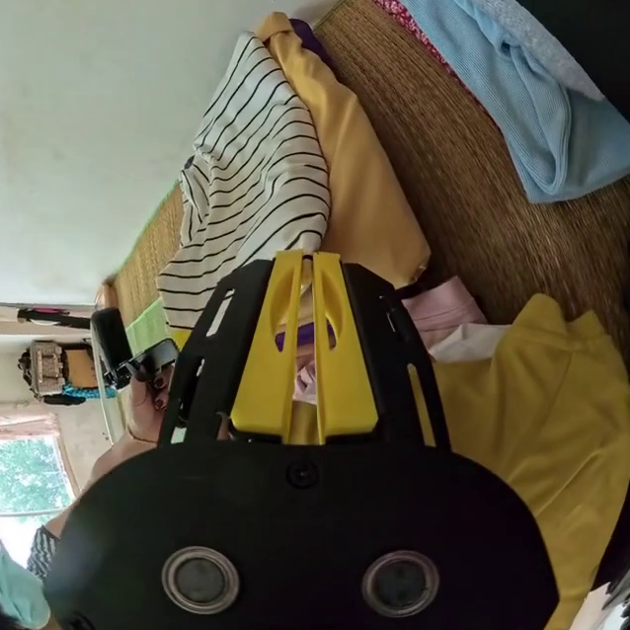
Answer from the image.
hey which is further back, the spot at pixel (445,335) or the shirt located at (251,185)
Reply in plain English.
Between the spot at pixel (445,335) and the shirt located at (251,185), the greater distance from the camera belongs to the shirt located at (251,185).
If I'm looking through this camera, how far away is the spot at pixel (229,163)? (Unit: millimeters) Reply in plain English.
The z-distance from the camera to the spot at pixel (229,163) is 408 millimeters.
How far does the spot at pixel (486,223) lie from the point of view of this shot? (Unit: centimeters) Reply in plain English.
Relative to the camera, the spot at pixel (486,223) sits at a depth of 29.2 centimeters.
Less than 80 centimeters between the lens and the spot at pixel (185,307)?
yes
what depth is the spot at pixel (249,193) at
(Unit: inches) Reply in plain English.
The estimated depth of the spot at pixel (249,193) from the camera is 14.5 inches.
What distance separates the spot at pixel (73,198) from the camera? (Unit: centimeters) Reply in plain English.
In camera coordinates, the spot at pixel (73,198) has a depth of 64.6 centimeters.
